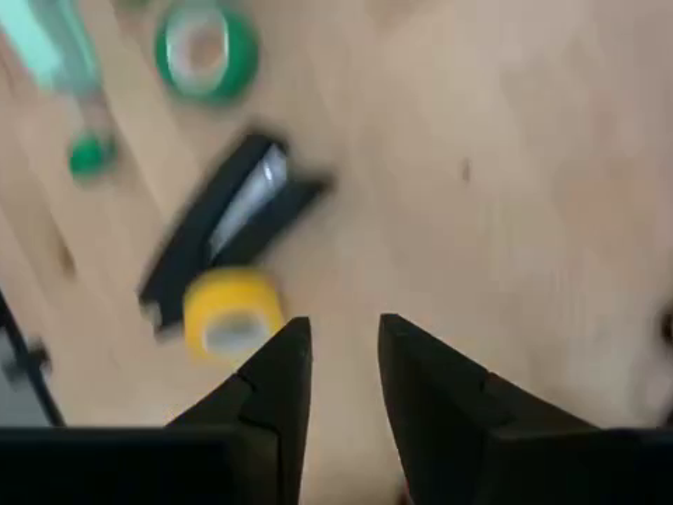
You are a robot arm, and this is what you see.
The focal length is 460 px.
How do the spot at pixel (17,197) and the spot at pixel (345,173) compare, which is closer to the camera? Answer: Measured from the camera, the closer of the spot at pixel (17,197) and the spot at pixel (345,173) is the spot at pixel (345,173).
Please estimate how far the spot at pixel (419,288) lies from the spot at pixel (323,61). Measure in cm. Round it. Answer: The Euclidean distance from the spot at pixel (419,288) to the spot at pixel (323,61) measures 15 cm.
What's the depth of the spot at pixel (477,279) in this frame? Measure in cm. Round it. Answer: The spot at pixel (477,279) is at a depth of 27 cm.
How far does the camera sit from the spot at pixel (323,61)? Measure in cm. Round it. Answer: In camera coordinates, the spot at pixel (323,61) has a depth of 27 cm.
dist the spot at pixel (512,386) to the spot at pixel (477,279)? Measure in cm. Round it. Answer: The direct distance between the spot at pixel (512,386) and the spot at pixel (477,279) works out to 21 cm.
